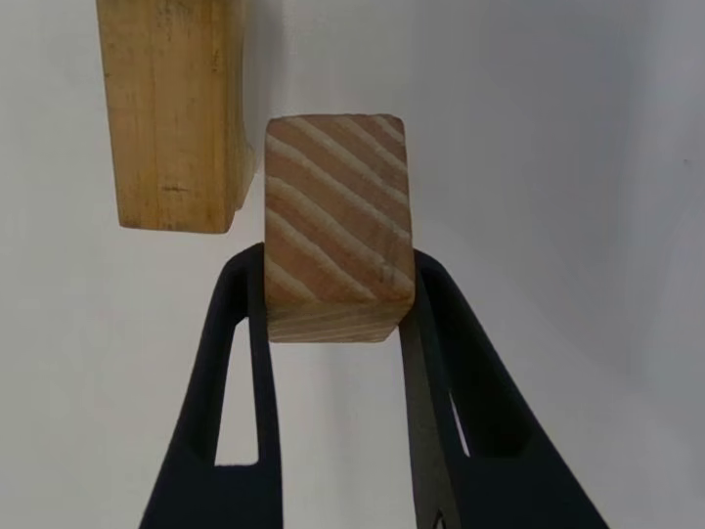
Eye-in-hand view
**I'd like the distance from the camera to the rectangular block near [339, 221].**
Around 0.111 meters.

**I'd like the distance from the camera to the arched block near [168, 100].**
Around 0.144 meters.

**I'd like the distance from the camera to the point at [555, 354].**
Around 0.230 meters.

**I'd like the distance from the camera to the point at [362, 6].**
Around 0.177 meters.

**I'd like the distance from the camera to the point at [497, 502].**
Around 0.073 meters.

**I'd like the distance from the camera to the point at [64, 188].**
Around 0.206 meters.

**What's the 3D distance the rectangular block near [339, 221] to the point at [633, 270]?**
Estimated: 0.138 meters.

